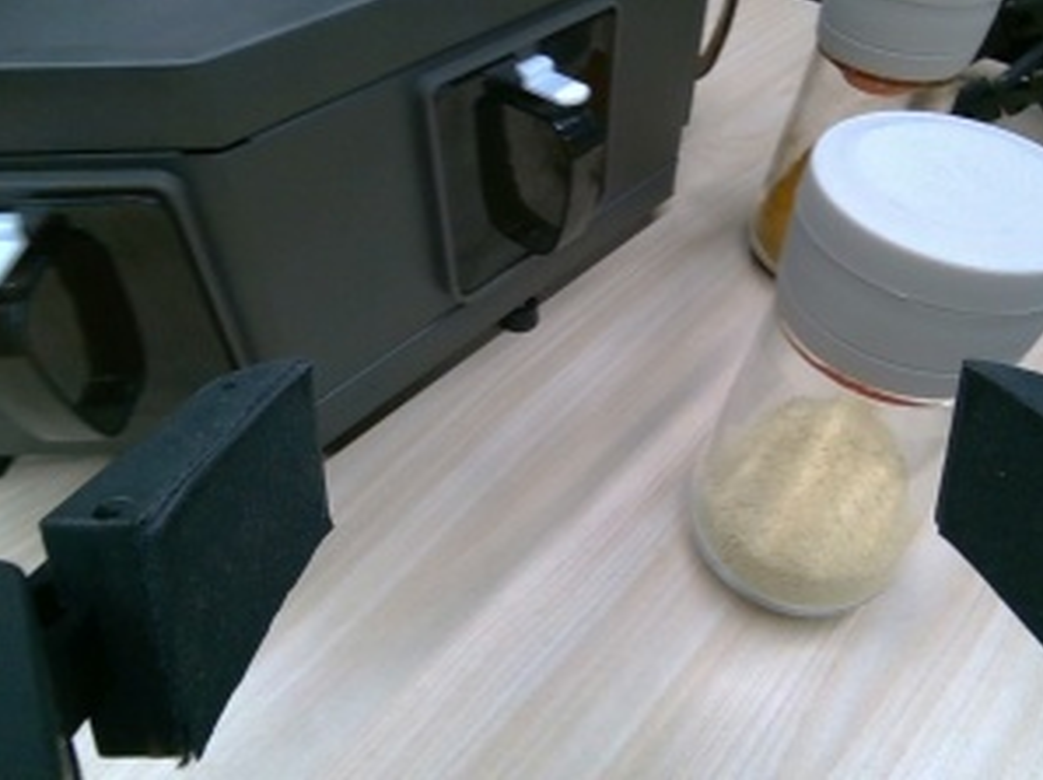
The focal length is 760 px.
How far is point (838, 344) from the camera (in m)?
0.131
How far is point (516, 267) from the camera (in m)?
0.223
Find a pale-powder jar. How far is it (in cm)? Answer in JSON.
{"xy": [894, 362], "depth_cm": 12.7}
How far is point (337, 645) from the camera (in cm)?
16.9
